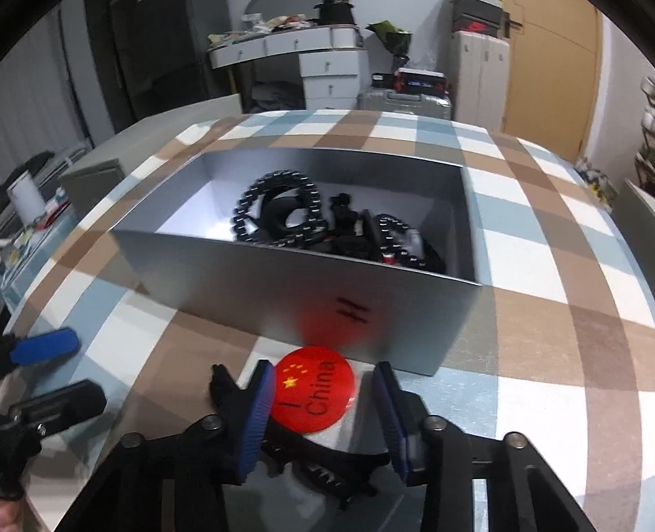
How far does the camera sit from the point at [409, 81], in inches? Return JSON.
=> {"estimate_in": 43.1}
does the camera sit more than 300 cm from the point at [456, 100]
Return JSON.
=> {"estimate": false}
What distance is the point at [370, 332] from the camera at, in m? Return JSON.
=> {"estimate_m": 0.109}
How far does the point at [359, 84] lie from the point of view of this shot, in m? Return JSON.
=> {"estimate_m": 1.364}
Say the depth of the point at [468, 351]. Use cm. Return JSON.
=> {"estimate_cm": 12.7}
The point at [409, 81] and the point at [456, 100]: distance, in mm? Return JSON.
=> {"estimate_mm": 324}
